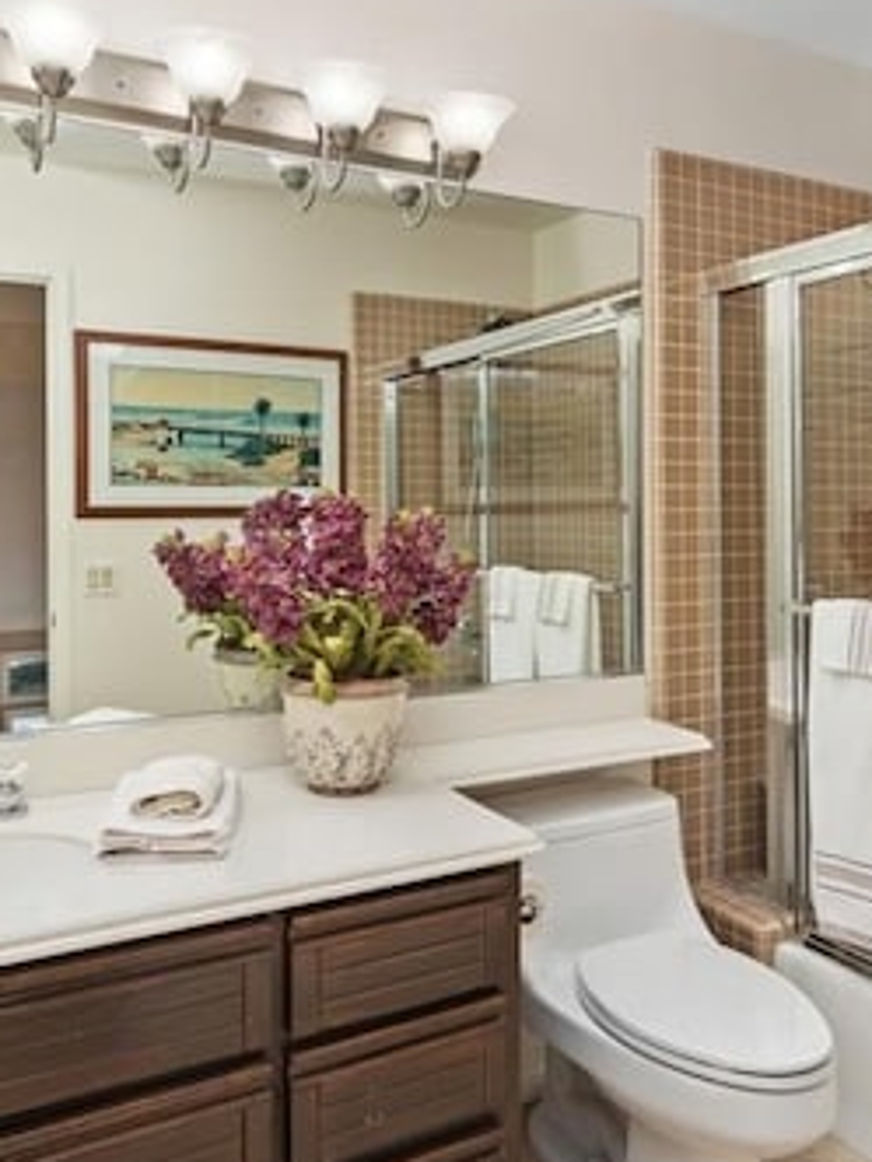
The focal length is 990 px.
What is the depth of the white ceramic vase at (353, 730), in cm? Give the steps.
Endpoints: (281, 726), (404, 726)
Physical size ~ 21.5 cm
Apparent size = 404 - 281 = 123 px
Depth = focal length * physical size / apparent size = 990 * 21.5 / 123 = 173.0 cm
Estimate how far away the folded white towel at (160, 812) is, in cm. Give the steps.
Endpoints: (106, 808), (240, 807)
Physical size ~ 19.1 cm
Apparent size = sqrt((240 - 106)**2 + (808 - 807)**2) = 134 px
Depth = focal length * physical size / apparent size = 990 * 19.1 / 134 = 141.1 cm
